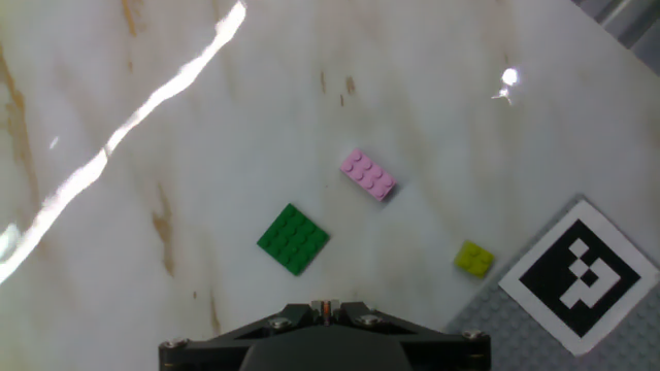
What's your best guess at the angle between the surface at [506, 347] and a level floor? 1°
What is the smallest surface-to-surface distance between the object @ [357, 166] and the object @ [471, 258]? 0.053m
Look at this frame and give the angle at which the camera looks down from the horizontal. 87°
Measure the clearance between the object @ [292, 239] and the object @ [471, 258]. 0.076m
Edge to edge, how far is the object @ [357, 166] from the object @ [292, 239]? 0.035m
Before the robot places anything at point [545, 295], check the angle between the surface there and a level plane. 1°
